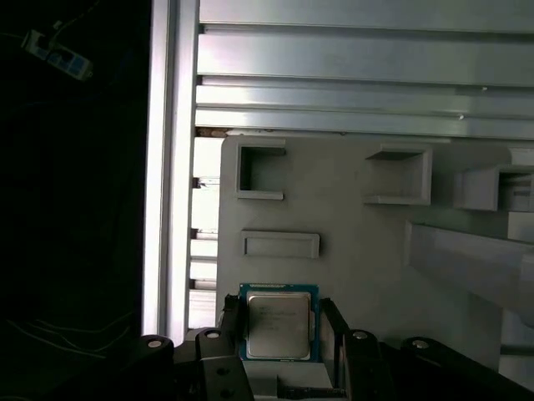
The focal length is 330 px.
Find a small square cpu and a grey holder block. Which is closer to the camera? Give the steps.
Small square cpu: pixel (282, 311), depth ~ 15.4 cm
Grey holder block: pixel (268, 244), depth ~ 24.2 cm
Comparison: 15.4 < 24.2
Closer: small square cpu
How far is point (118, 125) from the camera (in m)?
1.101
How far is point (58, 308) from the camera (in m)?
1.137
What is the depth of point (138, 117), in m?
1.102
